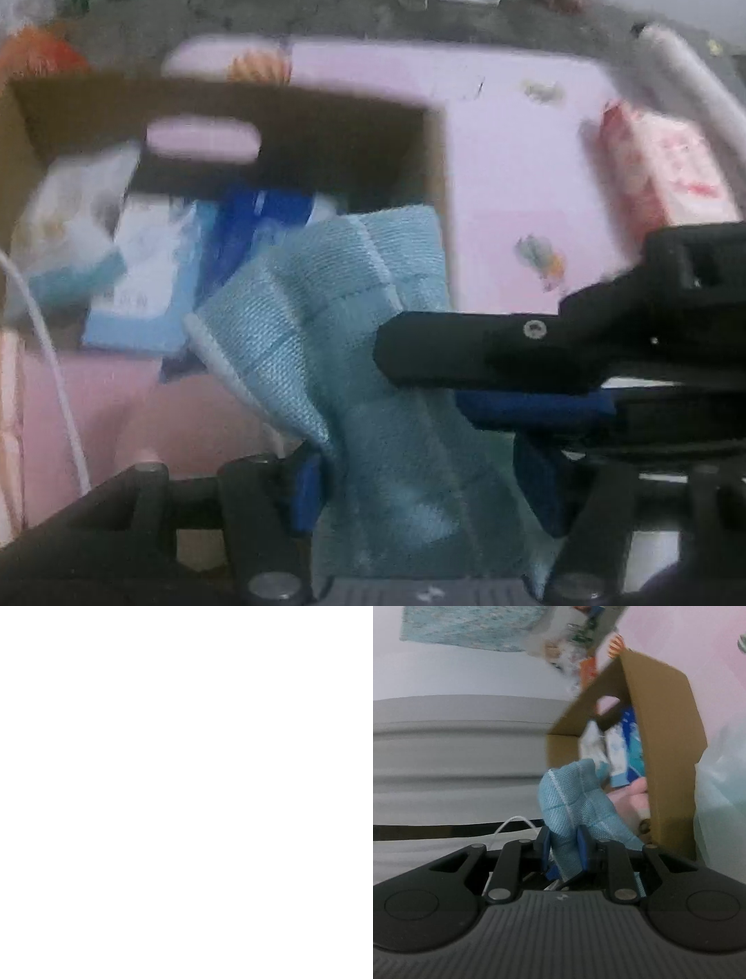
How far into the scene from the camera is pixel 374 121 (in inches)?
11.33

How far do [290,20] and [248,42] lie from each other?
0.923 metres

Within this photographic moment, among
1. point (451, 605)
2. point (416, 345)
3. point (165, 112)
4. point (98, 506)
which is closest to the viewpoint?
point (451, 605)

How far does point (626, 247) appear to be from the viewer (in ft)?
1.336

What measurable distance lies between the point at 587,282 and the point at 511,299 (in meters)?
0.072

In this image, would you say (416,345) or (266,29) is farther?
(266,29)

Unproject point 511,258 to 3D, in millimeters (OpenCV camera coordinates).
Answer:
(104, -34, 380)

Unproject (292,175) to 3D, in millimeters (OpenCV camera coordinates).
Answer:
(-53, -82, 326)

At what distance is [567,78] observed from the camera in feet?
1.704

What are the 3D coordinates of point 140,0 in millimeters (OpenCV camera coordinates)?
(-701, -867, 1192)

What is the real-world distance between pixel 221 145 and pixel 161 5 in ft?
4.107

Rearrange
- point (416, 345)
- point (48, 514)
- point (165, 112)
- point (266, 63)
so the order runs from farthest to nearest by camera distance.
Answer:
point (266, 63)
point (165, 112)
point (48, 514)
point (416, 345)

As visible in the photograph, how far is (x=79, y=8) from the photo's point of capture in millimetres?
1130

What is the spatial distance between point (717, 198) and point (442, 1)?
4.337 ft

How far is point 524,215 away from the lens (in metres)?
0.404

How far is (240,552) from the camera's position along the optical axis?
0.069 metres

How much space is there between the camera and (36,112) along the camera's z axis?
0.270 metres

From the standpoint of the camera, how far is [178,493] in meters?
0.089

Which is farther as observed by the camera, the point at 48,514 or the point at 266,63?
the point at 266,63

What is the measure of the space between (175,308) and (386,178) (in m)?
0.152

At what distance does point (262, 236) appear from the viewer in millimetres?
292

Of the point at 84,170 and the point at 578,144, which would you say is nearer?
the point at 84,170

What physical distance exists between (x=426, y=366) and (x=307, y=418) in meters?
0.034
